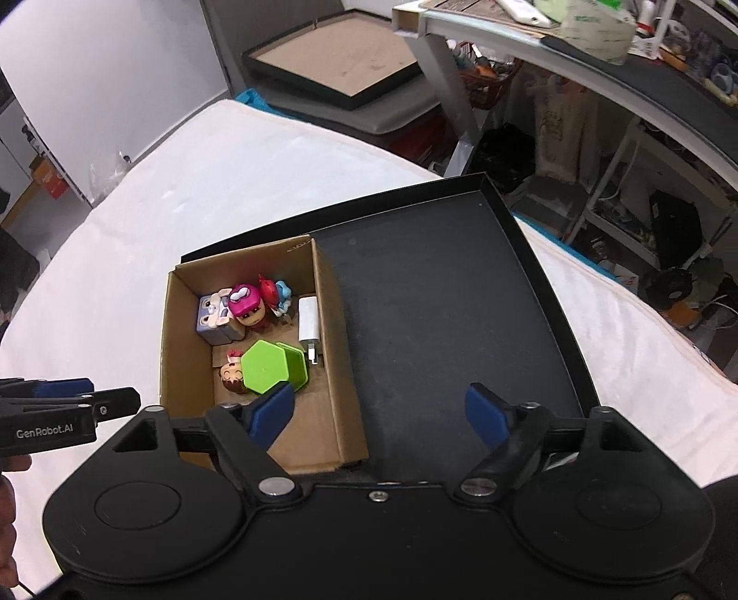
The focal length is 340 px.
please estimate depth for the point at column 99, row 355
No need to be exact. 371 mm.
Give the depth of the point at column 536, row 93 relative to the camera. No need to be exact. 562 mm.
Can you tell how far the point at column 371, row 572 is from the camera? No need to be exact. 38 mm.
